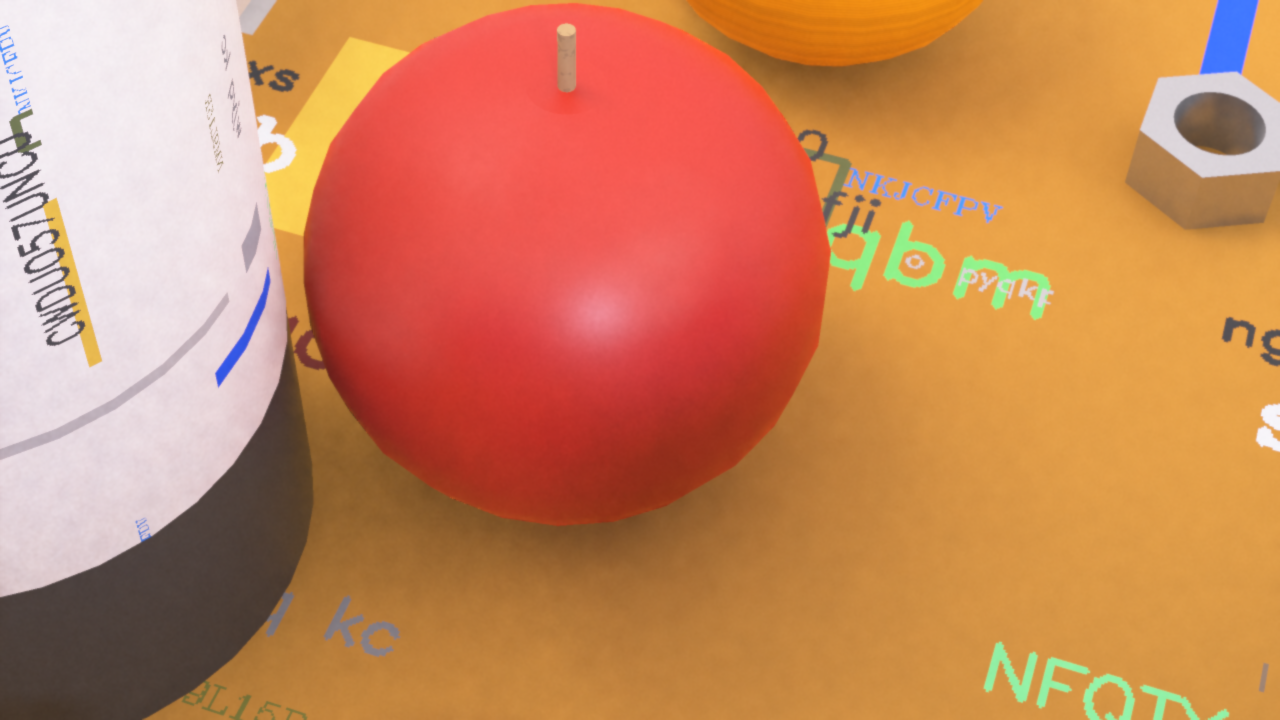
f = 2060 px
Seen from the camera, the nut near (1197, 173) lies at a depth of 14.2 inches.
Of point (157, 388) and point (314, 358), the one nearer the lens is point (157, 388).
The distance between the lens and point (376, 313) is 11.1 inches.
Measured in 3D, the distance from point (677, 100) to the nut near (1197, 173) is 4.7 inches.
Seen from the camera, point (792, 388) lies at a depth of 11.9 inches.
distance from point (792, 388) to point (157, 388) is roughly 3.7 inches
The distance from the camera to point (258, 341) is 11.0 inches.
